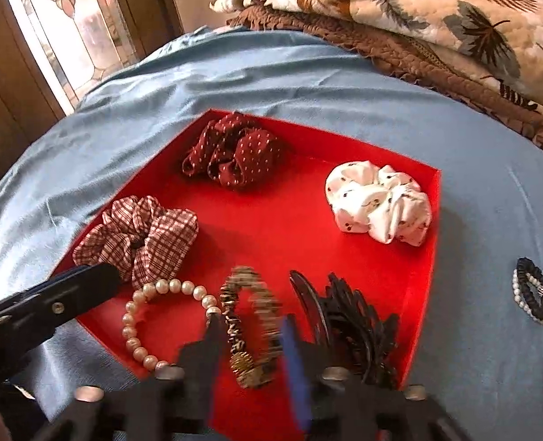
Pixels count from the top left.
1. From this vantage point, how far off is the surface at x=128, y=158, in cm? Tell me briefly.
The distance from the camera to the surface at x=128, y=158 is 28.9 centimetres.
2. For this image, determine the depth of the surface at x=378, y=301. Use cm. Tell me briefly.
The estimated depth of the surface at x=378, y=301 from the camera is 16.7 centimetres.
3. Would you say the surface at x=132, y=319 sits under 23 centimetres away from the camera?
yes
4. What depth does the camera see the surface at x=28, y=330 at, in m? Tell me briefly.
The surface at x=28, y=330 appears at a camera distance of 0.065 metres.
